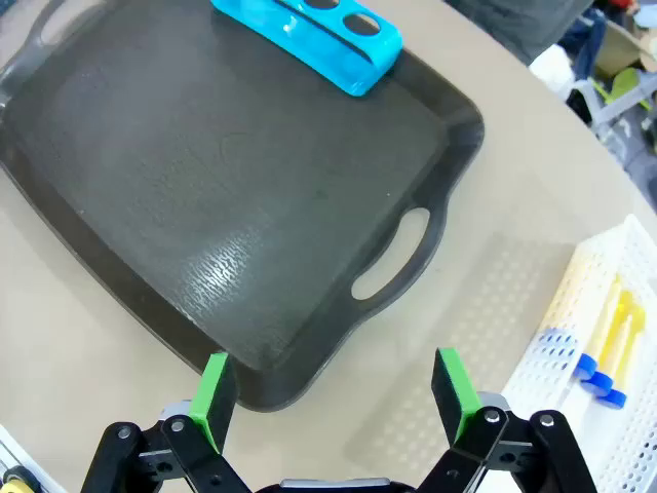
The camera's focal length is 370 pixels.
How far off is the blue tube rack at (309, 31) from whoever took this picture, in cm?
Answer:
About 24.5 cm.
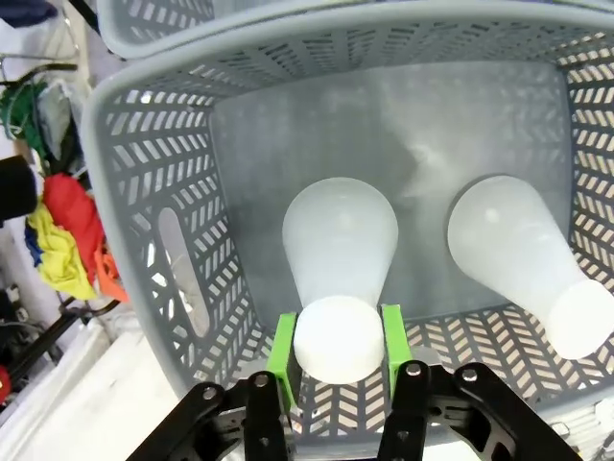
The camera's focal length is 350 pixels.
How far off is the spot at pixel (239, 417) from whoever took this picture, in cm?
Answer:
About 9.5 cm.
